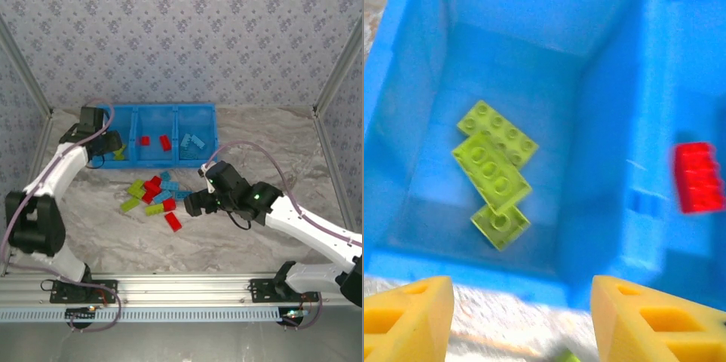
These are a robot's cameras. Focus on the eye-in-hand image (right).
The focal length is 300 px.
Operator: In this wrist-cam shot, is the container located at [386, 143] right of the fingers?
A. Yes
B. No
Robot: B
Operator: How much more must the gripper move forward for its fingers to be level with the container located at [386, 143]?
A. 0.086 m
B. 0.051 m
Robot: A
